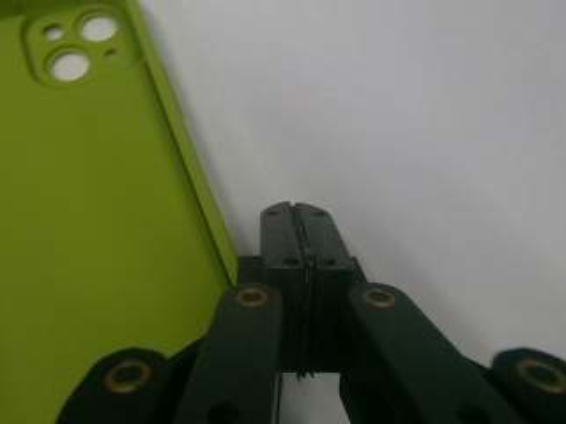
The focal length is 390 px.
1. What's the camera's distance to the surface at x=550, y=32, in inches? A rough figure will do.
6 in
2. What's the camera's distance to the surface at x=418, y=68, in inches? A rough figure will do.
6 in
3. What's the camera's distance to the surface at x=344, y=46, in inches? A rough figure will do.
6 in
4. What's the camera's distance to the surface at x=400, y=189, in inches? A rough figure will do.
5 in
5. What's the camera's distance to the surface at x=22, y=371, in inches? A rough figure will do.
4 in
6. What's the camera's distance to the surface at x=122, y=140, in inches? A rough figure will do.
4 in
